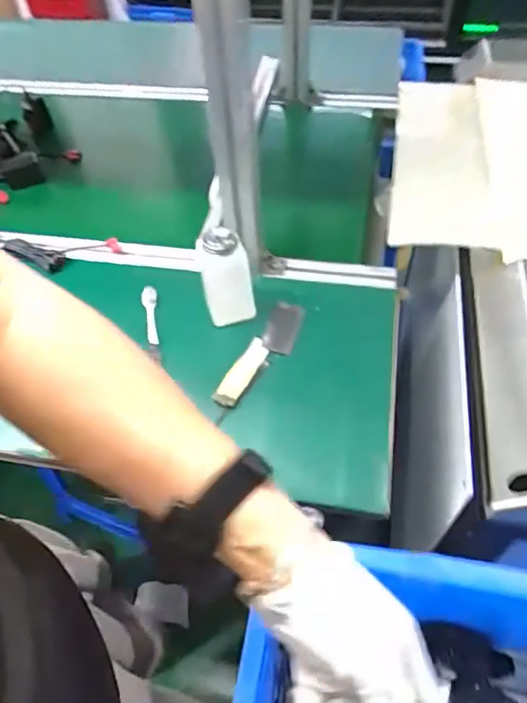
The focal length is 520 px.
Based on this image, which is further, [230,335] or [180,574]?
[180,574]

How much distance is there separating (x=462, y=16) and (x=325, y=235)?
1.070 m

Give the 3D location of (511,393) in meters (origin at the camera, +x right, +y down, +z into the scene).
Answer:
(0.237, 0.040, 0.500)

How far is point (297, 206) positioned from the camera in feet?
4.295

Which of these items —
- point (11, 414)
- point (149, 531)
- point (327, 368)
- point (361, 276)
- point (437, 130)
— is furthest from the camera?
point (149, 531)

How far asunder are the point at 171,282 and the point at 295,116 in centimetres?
56.6

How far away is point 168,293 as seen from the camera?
68.4cm

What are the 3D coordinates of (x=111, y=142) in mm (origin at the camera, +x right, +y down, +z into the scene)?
(-311, -426, 1068)

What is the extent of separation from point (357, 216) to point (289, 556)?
1.090 m

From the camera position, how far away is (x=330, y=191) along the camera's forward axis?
3.998 feet

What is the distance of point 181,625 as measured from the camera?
113.2 centimetres

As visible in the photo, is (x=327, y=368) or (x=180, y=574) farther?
(x=180, y=574)

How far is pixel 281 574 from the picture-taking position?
27.1 cm

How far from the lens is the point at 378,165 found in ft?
3.472

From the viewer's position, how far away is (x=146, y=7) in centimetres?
215.7

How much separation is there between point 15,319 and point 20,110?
2.676ft

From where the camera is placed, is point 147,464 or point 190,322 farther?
point 190,322

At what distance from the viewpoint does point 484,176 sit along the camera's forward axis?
836mm

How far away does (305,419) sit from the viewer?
0.590m

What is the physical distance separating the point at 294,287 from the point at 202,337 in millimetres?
136

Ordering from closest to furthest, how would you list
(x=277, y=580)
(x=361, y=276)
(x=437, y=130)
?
(x=277, y=580), (x=361, y=276), (x=437, y=130)

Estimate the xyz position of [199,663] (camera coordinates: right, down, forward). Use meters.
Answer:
(-0.133, 0.646, 1.084)

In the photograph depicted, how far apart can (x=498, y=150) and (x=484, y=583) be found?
0.643 meters
